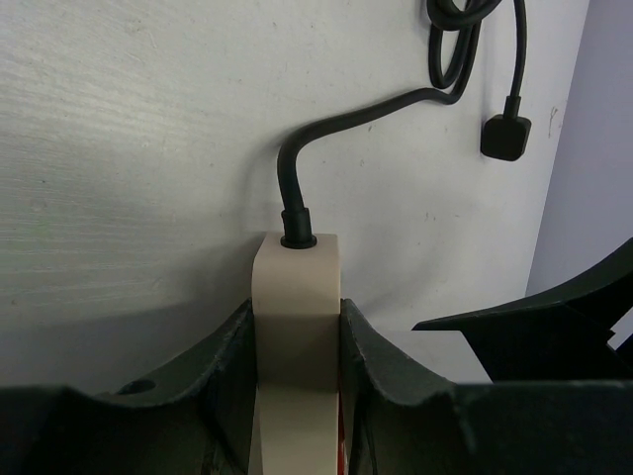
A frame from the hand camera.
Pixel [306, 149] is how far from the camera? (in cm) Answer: It's 16.8 centimetres away.
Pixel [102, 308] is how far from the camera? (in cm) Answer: It's 11.2 centimetres away.
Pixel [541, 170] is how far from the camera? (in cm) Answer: It's 55.9 centimetres away.
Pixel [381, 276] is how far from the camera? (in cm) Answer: It's 24.1 centimetres away.
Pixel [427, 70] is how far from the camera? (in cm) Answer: It's 23.8 centimetres away.
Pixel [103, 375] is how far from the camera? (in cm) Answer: It's 11.6 centimetres away.
